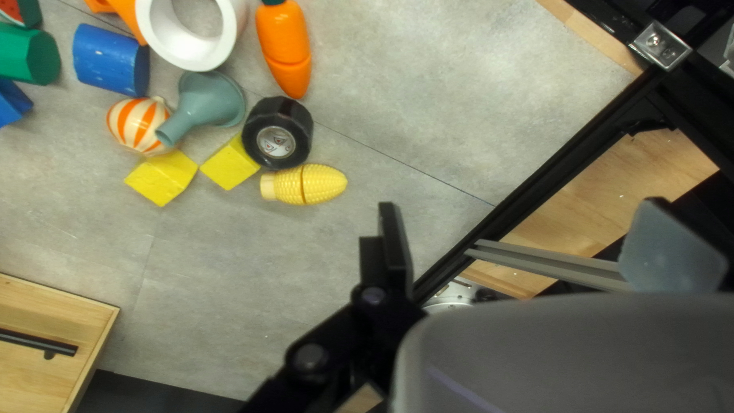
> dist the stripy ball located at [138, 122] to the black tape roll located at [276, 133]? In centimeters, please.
around 10.1 cm
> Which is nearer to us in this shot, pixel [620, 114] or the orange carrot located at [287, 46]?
the orange carrot located at [287, 46]
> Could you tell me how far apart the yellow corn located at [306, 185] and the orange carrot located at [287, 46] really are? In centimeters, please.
around 12.2 cm
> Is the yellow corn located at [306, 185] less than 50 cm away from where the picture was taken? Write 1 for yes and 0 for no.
1
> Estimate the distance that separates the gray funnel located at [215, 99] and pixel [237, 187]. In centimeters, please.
around 10.8 cm
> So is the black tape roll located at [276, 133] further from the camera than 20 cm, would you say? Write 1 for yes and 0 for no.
1
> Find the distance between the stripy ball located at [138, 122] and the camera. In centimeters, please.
around 30.9 cm
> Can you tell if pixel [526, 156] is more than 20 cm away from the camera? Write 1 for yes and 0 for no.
1
